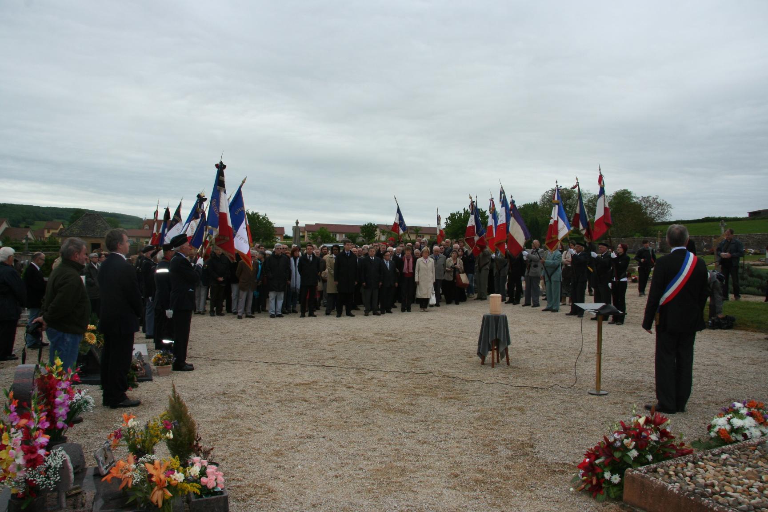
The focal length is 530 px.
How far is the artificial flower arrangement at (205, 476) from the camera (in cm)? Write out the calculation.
Endpoints: (205, 459), (205, 496)
Actual span ≈ 26.5 cm
Span in the image = 496 − 459 = 37 px
Depth = focal length × actual span / span in the image = 530 × 26.5 / 37 = 379.6 cm
